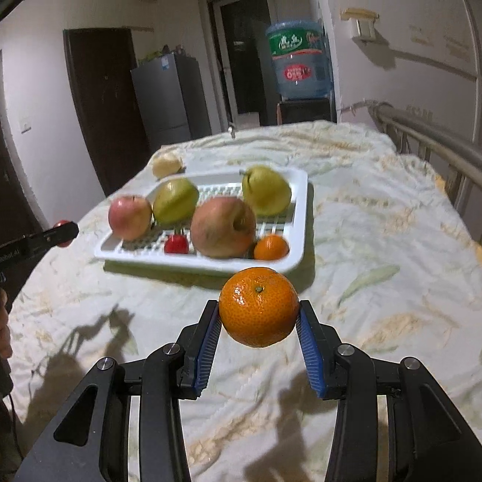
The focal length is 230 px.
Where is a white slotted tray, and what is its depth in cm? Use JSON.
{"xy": [151, 245], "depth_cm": 32.5}
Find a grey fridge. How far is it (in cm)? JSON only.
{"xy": [168, 84], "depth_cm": 154.6}
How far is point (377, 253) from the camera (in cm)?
24.6
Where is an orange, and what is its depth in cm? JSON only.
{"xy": [258, 301], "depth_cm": 10.2}
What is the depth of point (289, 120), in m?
0.863
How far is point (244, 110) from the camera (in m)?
2.465
